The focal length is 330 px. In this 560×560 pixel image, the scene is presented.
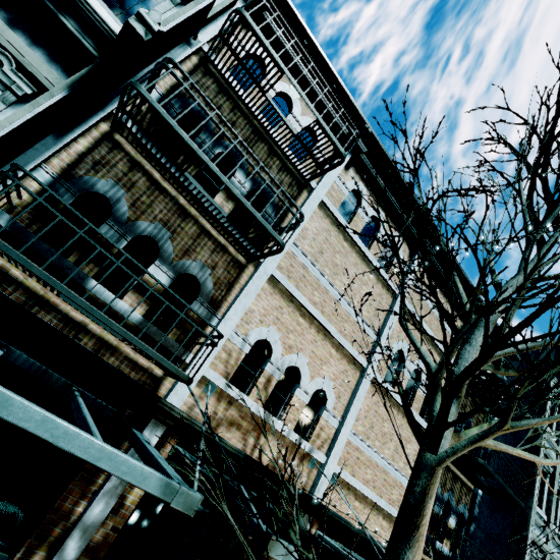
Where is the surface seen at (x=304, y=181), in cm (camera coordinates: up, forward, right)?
(237, 795, 60)

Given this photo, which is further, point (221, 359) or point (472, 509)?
point (472, 509)

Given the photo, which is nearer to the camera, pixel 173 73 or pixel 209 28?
pixel 173 73

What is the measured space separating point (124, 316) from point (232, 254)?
7.69ft

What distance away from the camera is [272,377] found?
681cm

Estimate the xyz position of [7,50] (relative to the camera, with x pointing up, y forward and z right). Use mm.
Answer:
(3215, 4581, -3820)

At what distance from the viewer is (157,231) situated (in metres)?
5.71

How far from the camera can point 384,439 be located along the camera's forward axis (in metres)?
8.64

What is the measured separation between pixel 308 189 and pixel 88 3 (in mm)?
5083

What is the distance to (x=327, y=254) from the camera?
815 centimetres

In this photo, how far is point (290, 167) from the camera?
775 centimetres

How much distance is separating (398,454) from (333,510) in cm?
260

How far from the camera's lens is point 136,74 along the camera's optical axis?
5691 mm

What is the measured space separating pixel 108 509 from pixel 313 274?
574 centimetres

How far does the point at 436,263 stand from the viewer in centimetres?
1074

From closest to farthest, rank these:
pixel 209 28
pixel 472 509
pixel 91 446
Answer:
1. pixel 91 446
2. pixel 209 28
3. pixel 472 509

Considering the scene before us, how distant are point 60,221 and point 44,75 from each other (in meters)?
2.08

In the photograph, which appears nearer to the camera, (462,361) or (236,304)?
(462,361)

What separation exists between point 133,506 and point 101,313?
339cm

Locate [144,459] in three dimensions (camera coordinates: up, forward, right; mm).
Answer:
(-1961, 3496, -1484)

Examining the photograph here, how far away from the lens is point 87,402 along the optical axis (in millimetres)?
4803

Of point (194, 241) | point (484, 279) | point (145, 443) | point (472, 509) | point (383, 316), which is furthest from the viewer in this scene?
point (472, 509)

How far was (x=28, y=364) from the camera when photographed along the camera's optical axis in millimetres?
4453
